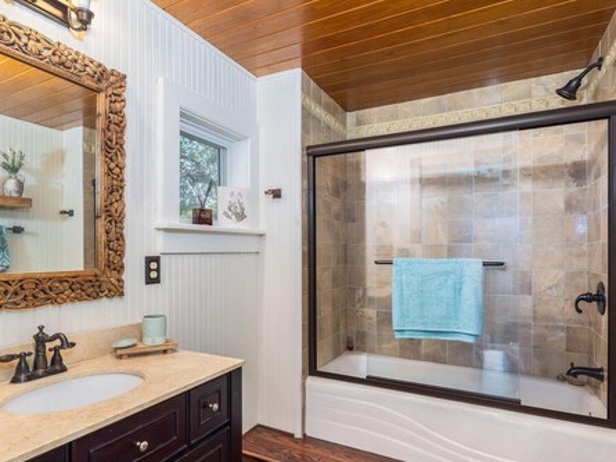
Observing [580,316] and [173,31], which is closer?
[173,31]

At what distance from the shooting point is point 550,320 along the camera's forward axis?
2447 mm

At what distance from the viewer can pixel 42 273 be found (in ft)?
4.07

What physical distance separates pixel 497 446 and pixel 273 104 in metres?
2.24

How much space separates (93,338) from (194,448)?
586mm

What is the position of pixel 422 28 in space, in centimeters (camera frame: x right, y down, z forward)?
(57, -101, 199)

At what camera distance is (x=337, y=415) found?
2.15 meters

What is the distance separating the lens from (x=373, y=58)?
7.48 feet

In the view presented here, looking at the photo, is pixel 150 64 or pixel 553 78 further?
pixel 553 78

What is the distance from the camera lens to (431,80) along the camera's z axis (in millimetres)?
2600

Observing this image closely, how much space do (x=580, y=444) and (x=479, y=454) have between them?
423 millimetres

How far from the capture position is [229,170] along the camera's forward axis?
234cm

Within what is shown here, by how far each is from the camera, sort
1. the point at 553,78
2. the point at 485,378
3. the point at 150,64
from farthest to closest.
the point at 553,78
the point at 485,378
the point at 150,64

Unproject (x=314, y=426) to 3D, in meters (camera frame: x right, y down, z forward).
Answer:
(0.04, 1.17, 2.20)

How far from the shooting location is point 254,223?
2.35 meters

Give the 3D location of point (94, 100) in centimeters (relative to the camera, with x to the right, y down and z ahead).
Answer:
(-84, -51, 146)

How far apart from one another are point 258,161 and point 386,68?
98 cm

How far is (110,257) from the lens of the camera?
1.46 meters

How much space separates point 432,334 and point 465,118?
5.17 ft

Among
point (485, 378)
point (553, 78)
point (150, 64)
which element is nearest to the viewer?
point (150, 64)

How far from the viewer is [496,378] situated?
2.10 metres

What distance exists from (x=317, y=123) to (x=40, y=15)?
163cm

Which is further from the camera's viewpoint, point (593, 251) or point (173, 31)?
point (593, 251)
